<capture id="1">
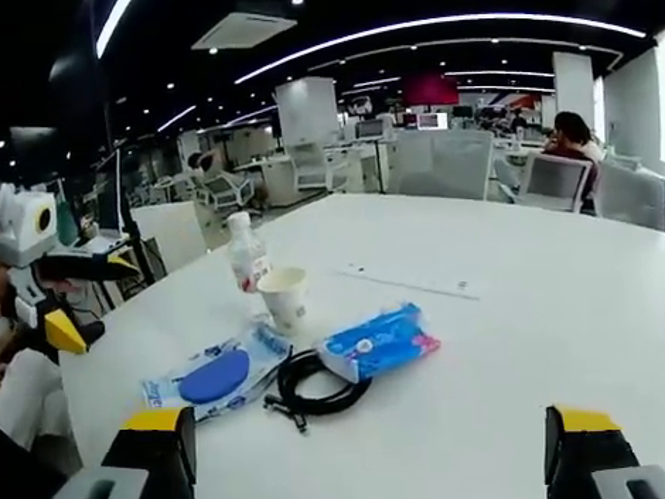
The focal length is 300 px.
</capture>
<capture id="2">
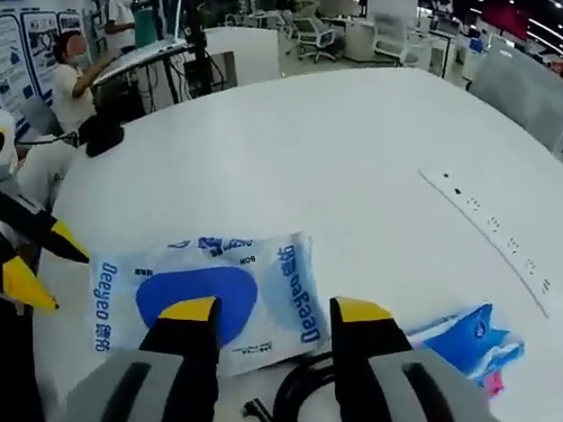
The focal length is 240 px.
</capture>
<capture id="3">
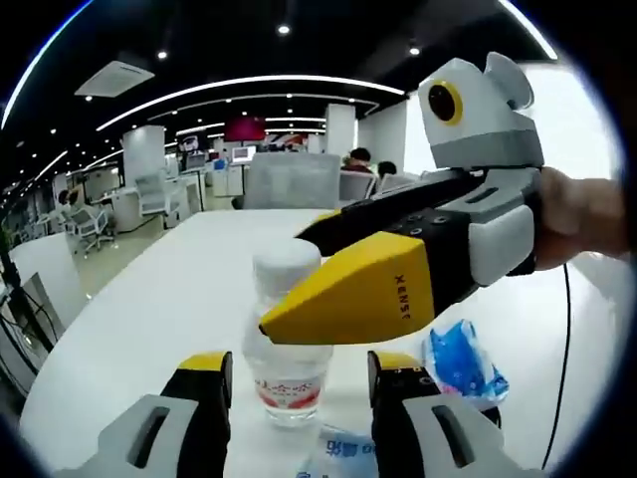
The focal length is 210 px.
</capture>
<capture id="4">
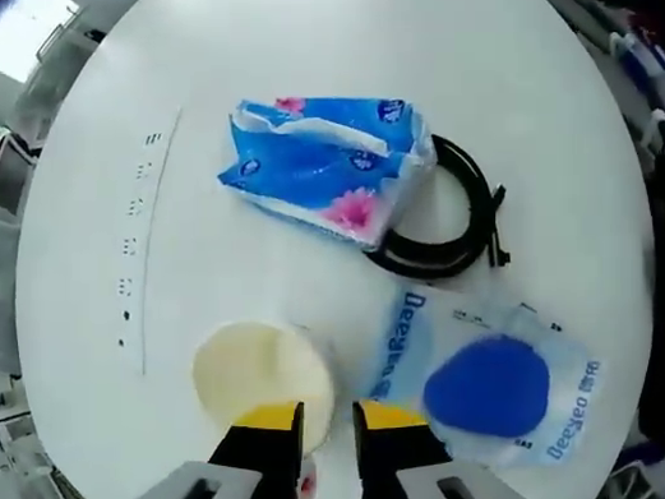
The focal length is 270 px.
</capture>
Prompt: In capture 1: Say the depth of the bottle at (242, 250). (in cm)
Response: 43 cm.

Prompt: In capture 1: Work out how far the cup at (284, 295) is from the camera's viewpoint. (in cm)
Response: 40 cm.

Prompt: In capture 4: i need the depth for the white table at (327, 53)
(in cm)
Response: 23 cm.

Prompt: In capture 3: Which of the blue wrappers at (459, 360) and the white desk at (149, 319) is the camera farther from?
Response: The white desk.

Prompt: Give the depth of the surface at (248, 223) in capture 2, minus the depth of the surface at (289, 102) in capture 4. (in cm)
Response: 5 cm.

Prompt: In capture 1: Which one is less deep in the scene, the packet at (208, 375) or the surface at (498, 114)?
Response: The packet at (208, 375).

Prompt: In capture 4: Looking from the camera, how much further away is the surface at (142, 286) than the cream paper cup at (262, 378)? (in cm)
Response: 11 cm.

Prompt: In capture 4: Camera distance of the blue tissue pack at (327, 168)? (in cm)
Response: 17 cm.

